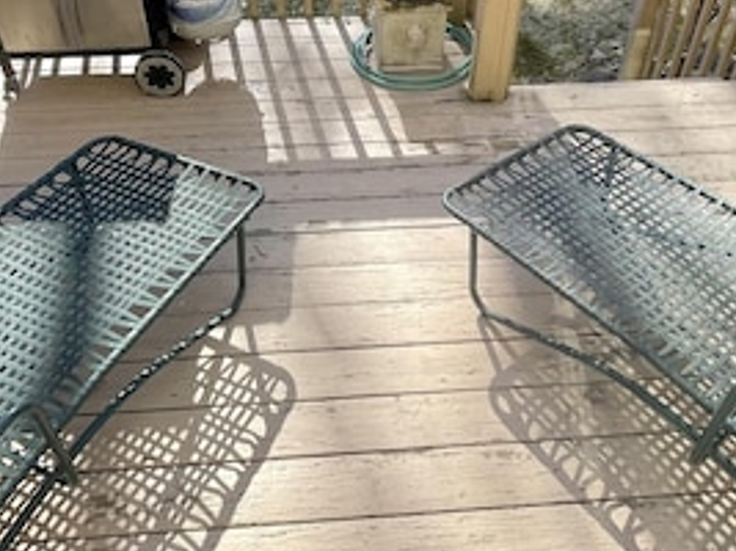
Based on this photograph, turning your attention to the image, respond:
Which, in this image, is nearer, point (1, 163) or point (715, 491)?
point (715, 491)

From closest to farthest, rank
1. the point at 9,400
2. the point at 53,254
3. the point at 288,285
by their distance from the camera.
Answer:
the point at 9,400 → the point at 53,254 → the point at 288,285

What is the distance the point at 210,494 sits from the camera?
176 cm

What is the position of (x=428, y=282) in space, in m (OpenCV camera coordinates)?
(0.16, 0.00, 2.16)

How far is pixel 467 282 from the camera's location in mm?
2163

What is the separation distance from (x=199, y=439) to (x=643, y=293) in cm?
106

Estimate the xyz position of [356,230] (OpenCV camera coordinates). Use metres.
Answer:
(-0.03, -0.15, 2.29)

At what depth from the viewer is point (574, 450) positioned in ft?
6.06

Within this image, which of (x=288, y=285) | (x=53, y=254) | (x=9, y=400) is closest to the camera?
(x=9, y=400)

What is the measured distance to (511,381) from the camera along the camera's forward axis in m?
1.96

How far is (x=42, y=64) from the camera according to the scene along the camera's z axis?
9.23ft

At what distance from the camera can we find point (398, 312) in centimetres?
209

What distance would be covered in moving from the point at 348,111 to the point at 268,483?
137cm

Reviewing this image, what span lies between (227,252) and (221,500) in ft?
2.38

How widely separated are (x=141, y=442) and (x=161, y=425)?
0.18 ft

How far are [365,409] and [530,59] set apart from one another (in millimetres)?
2976

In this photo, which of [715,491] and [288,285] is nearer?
[715,491]

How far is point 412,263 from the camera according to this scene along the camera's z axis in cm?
221

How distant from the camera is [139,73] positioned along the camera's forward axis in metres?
2.62

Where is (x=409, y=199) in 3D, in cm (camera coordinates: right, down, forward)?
(13, -25, 238)

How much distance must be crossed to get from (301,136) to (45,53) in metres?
0.93

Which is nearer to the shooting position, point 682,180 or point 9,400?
point 9,400

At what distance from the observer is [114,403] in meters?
1.82
